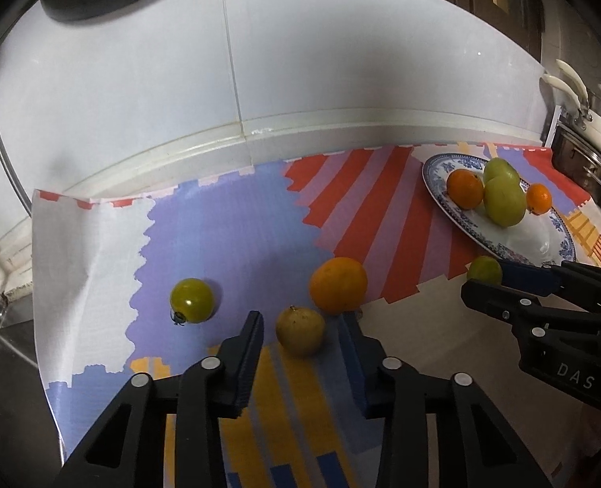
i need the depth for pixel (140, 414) about 1.8 inches
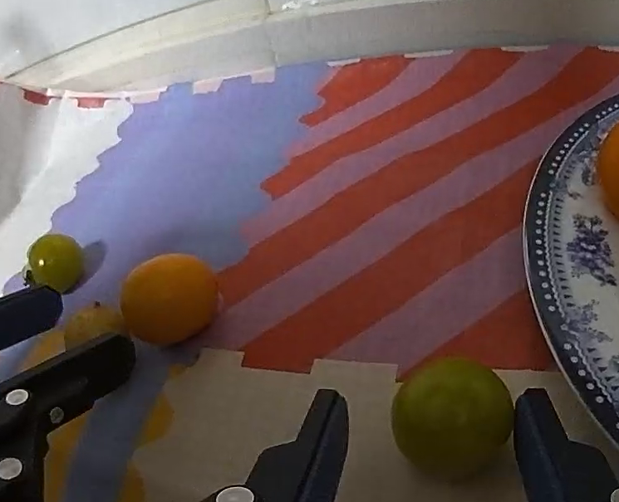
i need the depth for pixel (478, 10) about 9.3 inches
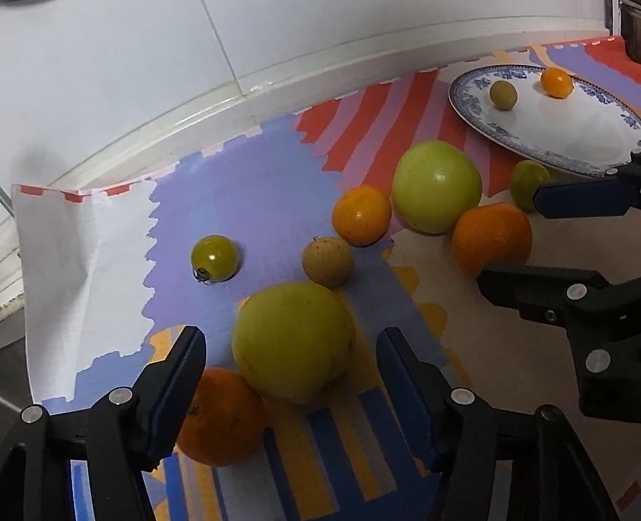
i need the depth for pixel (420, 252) about 6.8 inches
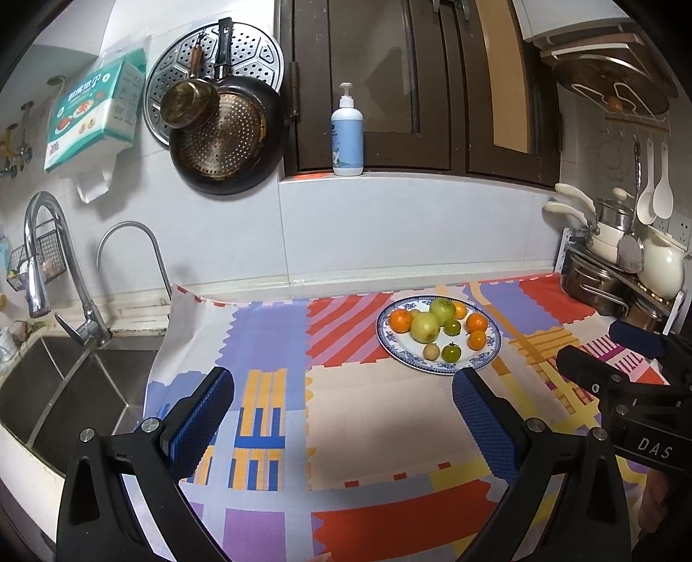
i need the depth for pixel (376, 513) about 7.4 inches
